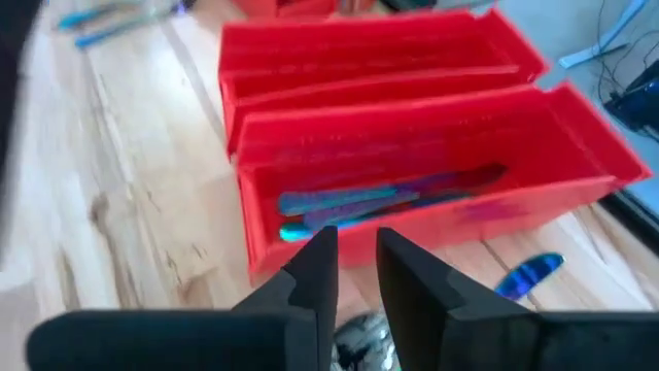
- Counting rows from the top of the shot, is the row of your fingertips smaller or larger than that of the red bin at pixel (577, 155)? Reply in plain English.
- The row number is larger for the fingertips.
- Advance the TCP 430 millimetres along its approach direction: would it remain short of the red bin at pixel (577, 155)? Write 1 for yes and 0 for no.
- 0
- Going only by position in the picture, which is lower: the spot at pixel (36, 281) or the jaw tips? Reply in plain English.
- In the picture, the spot at pixel (36, 281) appears lower than the jaw tips.
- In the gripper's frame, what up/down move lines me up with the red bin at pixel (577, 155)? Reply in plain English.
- The up/down move of the end effector in its own frame that lines it up with the red bin at pixel (577, 155) is 22 millimetres down.
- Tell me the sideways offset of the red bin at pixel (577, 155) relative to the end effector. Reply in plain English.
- 205 millimetres right to line up with the red bin at pixel (577, 155).
